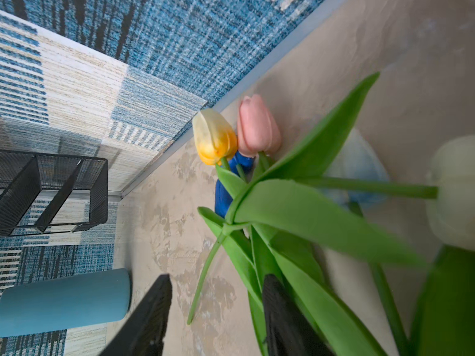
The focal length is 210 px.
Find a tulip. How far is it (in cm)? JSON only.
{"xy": [217, 143], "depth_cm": 15.0}
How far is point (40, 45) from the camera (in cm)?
21.8
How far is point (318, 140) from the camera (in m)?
0.091
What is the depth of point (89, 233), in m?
0.728
